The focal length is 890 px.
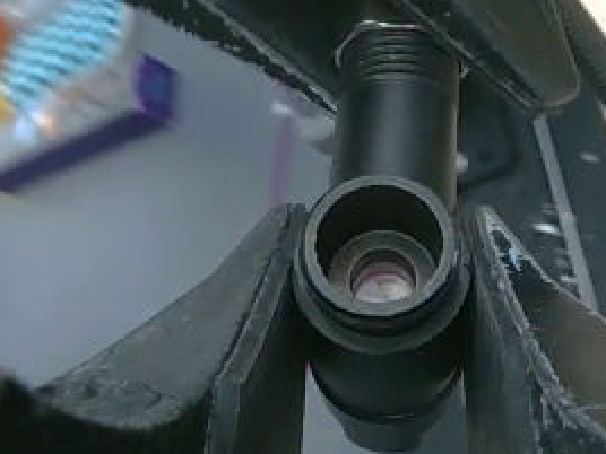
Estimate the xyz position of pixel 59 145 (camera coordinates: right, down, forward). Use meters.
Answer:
(-0.179, -0.062, 0.678)

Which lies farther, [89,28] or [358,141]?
[89,28]

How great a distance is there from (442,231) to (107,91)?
1.845 ft

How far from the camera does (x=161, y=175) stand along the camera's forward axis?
647 mm

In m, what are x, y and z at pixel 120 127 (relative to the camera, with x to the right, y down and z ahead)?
(-0.130, -0.072, 0.651)

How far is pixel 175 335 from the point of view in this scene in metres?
0.092

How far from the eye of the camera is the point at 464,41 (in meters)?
0.138

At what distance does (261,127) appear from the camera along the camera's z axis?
59.5cm

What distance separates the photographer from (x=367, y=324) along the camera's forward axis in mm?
108

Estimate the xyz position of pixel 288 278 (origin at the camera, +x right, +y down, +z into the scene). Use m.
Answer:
(-0.002, 0.006, 0.114)

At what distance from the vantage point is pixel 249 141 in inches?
23.61

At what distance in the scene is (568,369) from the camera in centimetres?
8.3

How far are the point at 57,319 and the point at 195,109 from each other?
0.593 ft

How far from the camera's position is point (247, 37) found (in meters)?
0.150

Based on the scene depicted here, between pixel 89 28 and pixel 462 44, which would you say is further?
pixel 89 28

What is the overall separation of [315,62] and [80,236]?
21.91 inches

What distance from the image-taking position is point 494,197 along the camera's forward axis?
1.530ft

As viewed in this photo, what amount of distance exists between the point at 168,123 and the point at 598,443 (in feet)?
2.086

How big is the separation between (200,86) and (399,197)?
1.792 ft

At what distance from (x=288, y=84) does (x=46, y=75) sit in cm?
63.1
